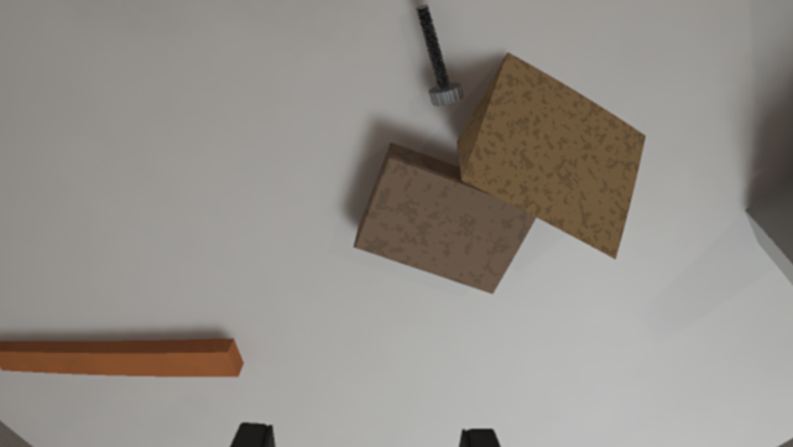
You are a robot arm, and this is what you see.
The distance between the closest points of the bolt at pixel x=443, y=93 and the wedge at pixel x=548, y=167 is 0.7 cm.
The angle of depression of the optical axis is 61 degrees.
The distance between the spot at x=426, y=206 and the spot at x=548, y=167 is 4.8 cm.
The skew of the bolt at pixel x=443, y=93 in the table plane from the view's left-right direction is 75 degrees.
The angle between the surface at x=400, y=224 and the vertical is 90 degrees.
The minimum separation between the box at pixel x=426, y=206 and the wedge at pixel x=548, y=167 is 0.5 cm.
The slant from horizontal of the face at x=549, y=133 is 41 degrees.
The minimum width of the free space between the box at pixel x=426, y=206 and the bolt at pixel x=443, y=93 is 2.2 cm.
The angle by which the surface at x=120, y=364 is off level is 0 degrees.
